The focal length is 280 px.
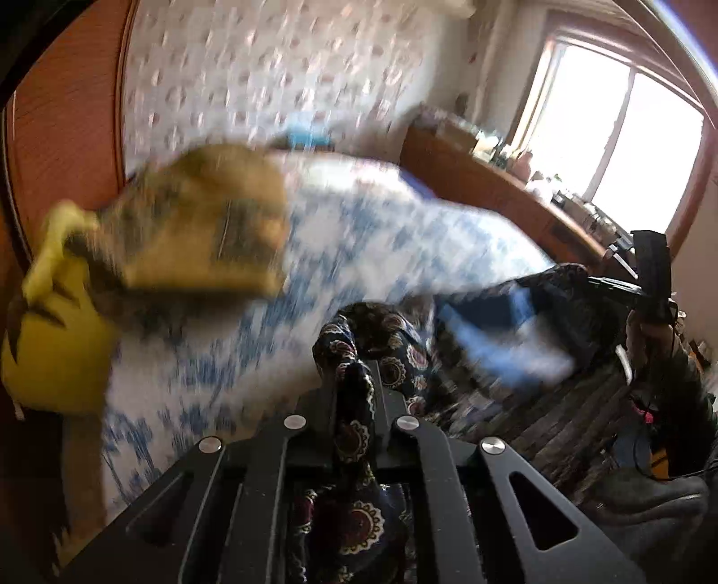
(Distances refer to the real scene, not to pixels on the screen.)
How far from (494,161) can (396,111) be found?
0.885 meters

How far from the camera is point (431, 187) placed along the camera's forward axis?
6.271ft

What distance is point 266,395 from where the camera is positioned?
15.5cm

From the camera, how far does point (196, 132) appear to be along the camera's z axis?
1.411 metres

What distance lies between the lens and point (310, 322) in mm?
204

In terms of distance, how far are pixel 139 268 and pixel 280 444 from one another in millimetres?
156

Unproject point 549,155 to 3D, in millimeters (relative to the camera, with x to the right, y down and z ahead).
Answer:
(1412, -1052, 1397)

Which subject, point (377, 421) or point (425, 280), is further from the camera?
point (425, 280)

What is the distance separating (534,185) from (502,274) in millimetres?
1407

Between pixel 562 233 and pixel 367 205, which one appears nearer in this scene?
pixel 367 205

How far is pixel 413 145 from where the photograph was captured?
1.990m

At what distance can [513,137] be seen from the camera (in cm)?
153.1

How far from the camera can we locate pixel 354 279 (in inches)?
9.90

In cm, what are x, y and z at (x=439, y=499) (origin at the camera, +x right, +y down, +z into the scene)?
(1.9, 4.2, 4.7)

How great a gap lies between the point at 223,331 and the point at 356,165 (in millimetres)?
1396

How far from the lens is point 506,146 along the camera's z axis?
1565mm

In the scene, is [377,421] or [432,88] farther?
[432,88]

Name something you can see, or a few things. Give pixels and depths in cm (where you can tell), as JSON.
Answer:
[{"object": "small dark garment", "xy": [391, 333], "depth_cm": 13.8}, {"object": "wooden dresser", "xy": [494, 189], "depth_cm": 144.4}, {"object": "bright window", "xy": [619, 135]}]
